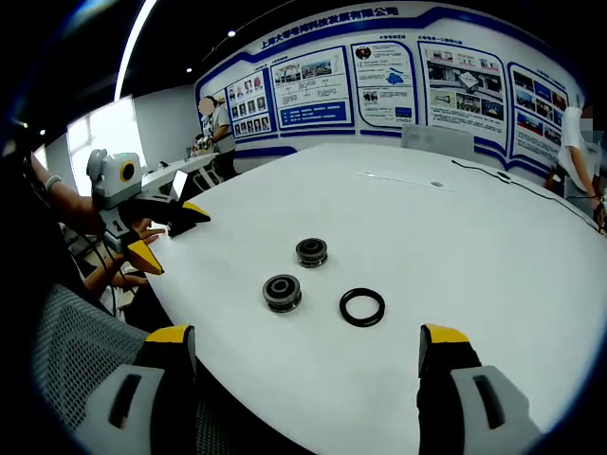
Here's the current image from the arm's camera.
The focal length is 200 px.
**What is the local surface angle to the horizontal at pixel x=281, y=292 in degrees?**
3

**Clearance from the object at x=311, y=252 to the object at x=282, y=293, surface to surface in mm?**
36

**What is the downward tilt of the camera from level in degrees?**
31

